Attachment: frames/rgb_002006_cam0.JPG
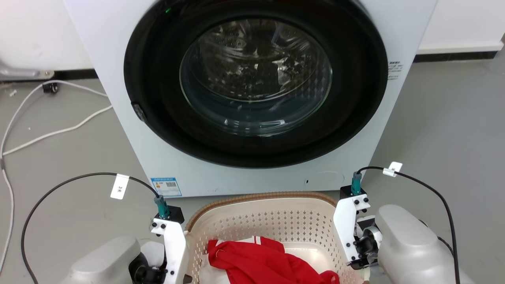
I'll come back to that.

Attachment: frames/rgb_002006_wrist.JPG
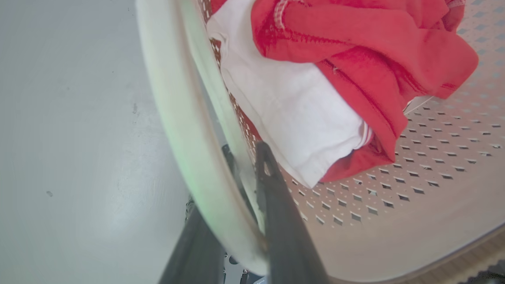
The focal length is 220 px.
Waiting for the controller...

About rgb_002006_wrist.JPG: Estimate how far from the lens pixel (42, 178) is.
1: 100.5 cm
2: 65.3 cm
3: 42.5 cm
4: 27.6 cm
3
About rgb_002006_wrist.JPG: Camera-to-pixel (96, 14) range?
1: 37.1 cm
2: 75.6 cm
1
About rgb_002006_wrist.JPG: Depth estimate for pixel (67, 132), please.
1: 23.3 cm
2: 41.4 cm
2
